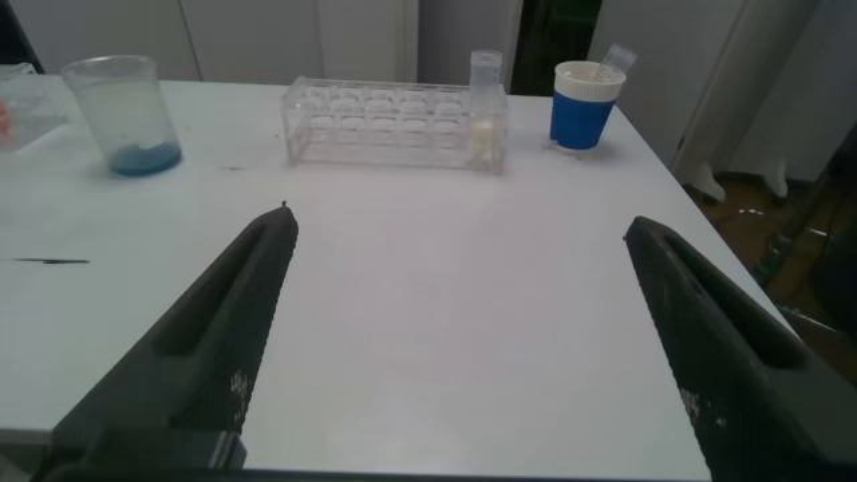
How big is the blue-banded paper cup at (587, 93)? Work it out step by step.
Physical span ≈ 10.2 cm
Edges: (584, 149), (590, 62)
Span in pixels = √((590 - 584)² + (149 - 62)²) = 87 px
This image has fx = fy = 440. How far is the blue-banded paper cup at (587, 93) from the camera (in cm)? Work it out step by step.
Distance from the camera = focal length · physical span / span in pixels = 440 · 10.2 / 87 = 51.6 cm
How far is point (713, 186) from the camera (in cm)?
166.8
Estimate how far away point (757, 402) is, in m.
0.072
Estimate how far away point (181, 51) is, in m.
1.329
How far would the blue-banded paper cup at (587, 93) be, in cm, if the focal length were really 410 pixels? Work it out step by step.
Distance from the camera = focal length · physical span / span in pixels = 410 · 10.2 / 87 = 48.1 cm
